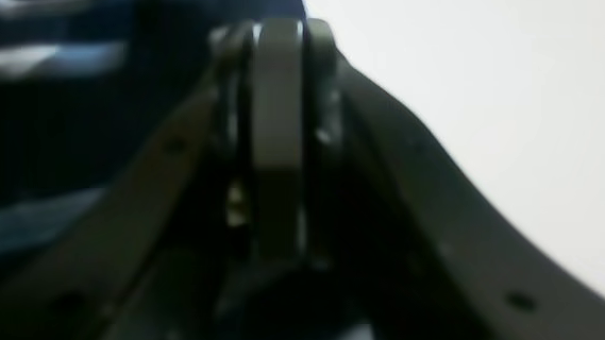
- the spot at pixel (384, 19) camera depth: 0.204 m.
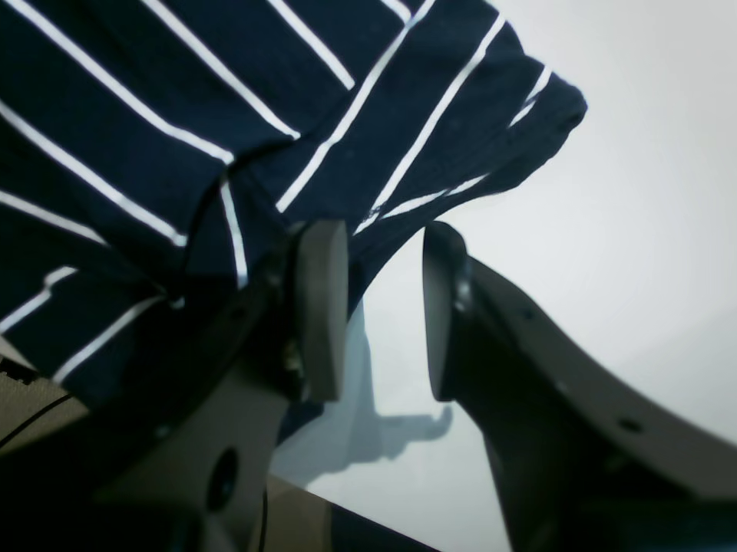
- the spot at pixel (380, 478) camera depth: 0.200 m.
